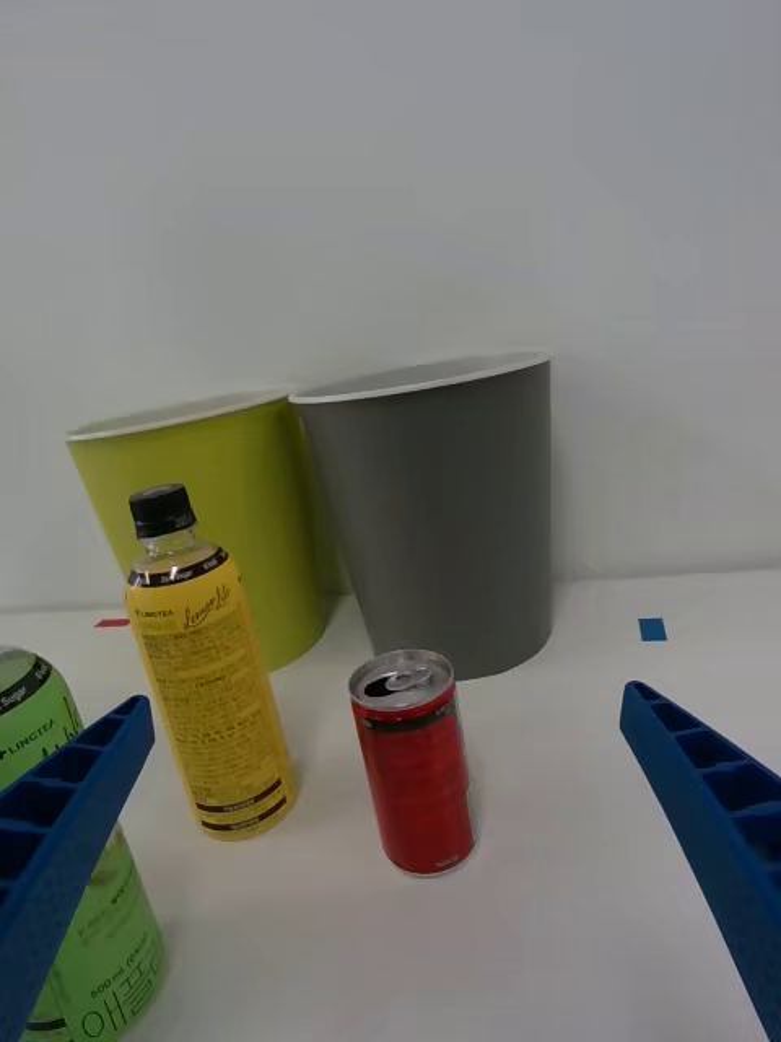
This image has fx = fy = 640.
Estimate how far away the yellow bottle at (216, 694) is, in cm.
36.8
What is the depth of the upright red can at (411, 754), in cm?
32.0
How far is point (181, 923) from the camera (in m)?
0.32
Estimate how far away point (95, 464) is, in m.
0.49
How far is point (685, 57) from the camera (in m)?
0.47
